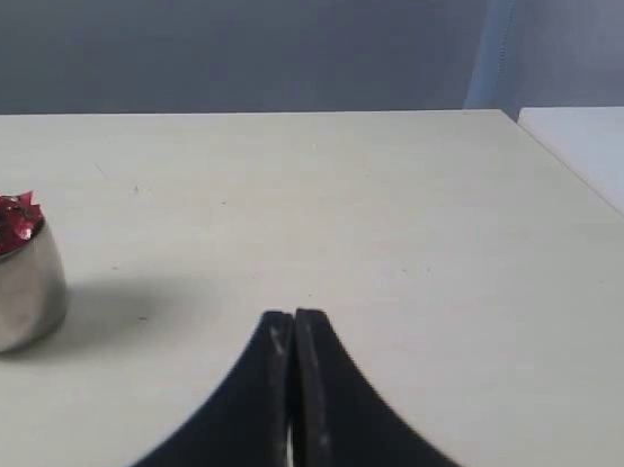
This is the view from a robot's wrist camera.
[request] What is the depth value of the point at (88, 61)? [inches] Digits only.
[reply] 29.6
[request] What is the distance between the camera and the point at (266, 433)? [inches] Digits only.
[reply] 2.9
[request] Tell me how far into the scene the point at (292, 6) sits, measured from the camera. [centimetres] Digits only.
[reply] 75.7
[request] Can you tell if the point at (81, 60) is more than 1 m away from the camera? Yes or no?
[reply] No
